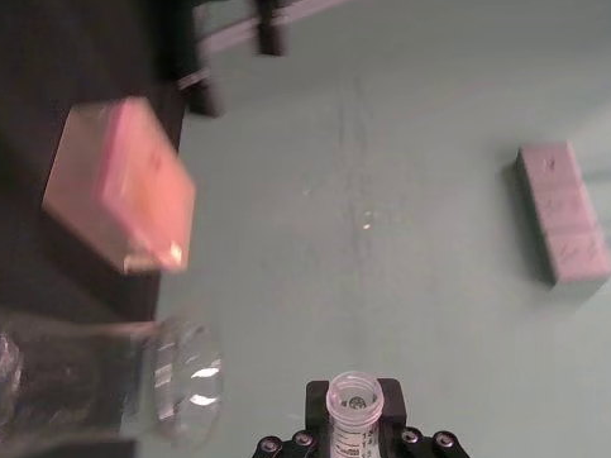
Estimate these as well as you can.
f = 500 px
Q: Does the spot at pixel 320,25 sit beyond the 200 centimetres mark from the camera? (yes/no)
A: no
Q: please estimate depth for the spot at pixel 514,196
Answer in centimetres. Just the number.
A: 83.6
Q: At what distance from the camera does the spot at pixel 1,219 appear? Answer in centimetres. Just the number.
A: 29.6
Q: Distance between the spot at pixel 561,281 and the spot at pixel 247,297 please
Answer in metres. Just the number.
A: 0.492
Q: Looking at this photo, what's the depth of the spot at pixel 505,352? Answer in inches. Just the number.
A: 28.5
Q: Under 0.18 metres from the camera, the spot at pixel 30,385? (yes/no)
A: no
